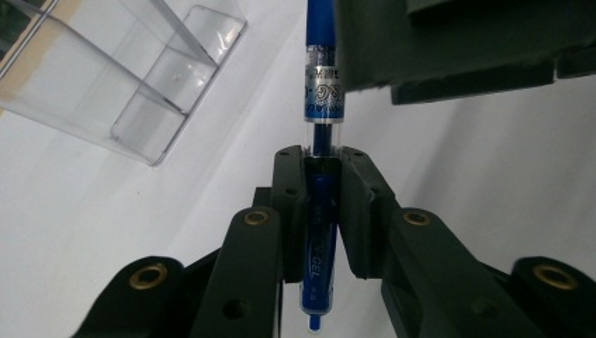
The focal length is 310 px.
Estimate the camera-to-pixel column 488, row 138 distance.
Approximately 16.2 centimeters.
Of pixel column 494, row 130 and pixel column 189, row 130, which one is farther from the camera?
Pixel column 189, row 130 is farther.
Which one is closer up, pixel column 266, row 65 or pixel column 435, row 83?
Pixel column 435, row 83 is closer to the camera.
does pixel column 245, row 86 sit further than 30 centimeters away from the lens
nope
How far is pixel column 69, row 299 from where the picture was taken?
Pixel column 69, row 299 sits about 20.1 centimeters away.
